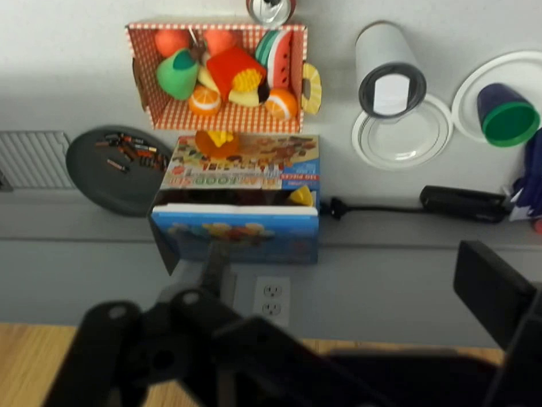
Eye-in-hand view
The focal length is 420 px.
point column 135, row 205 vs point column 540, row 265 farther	point column 135, row 205
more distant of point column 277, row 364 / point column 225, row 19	point column 225, row 19
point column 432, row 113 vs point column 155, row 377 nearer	point column 155, row 377
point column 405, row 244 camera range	862 mm
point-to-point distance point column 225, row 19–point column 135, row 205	470 mm
